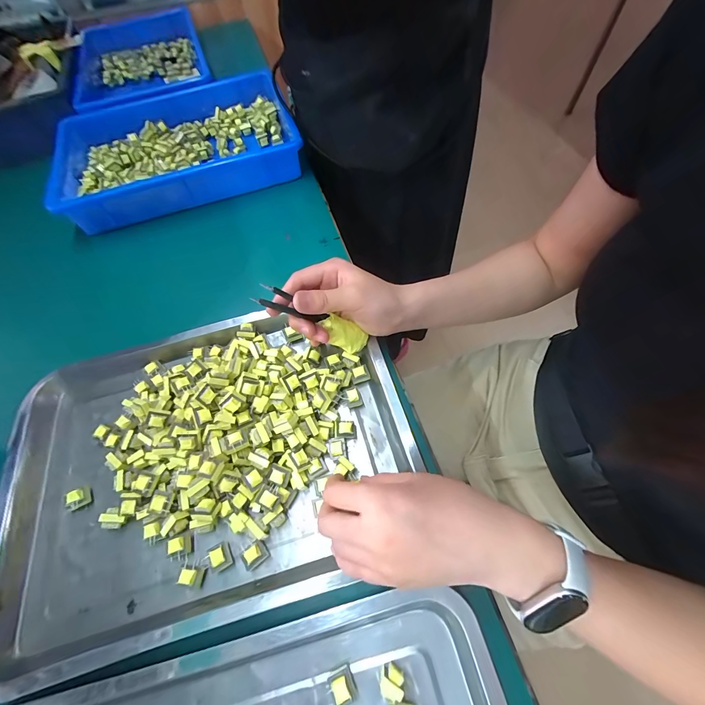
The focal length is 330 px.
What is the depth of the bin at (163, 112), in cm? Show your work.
Edges: (44, 199), (300, 135)
True size ≈ 44.0 cm
Size in pixels = √((300 - 44)² + (199 - 135)²) = 264 px
Distance from the camera = focal length · true size / size in pixels = 330 · 44.0 / 264 = 55.0 cm
